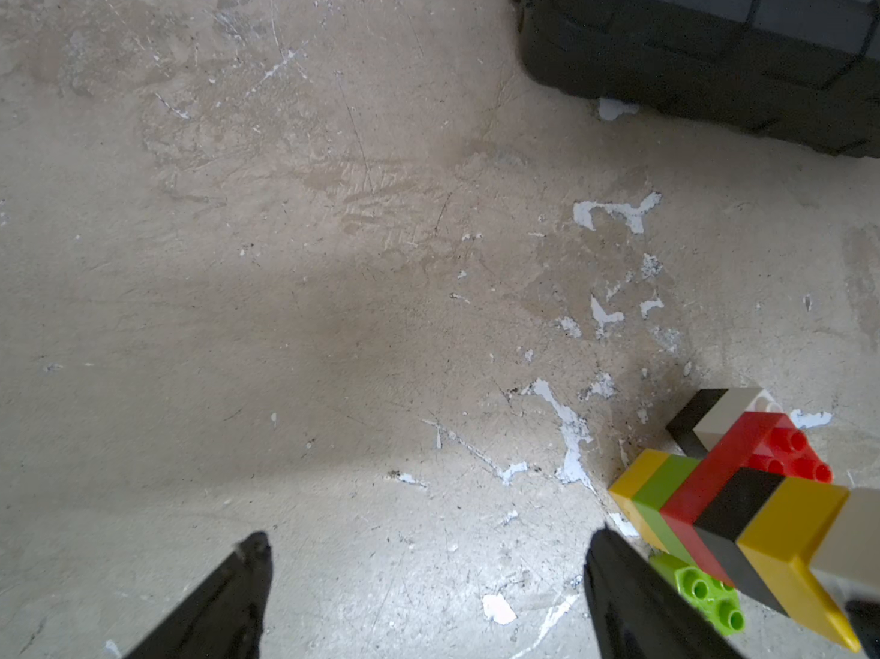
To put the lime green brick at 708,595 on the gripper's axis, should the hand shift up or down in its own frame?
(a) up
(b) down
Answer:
b
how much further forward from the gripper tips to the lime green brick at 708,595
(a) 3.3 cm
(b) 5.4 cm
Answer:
b
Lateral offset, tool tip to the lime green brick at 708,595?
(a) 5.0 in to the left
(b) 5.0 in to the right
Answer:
b
